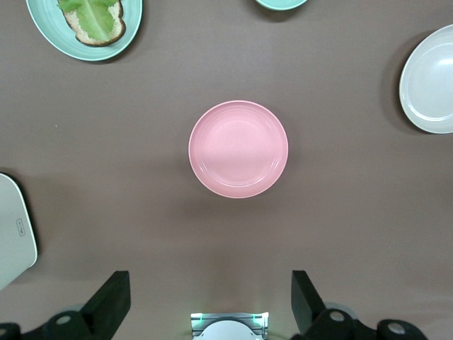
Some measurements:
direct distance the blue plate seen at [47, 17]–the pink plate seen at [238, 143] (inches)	16.3
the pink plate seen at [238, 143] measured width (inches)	7.7
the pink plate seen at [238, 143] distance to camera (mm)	564
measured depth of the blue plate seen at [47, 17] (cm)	48.7
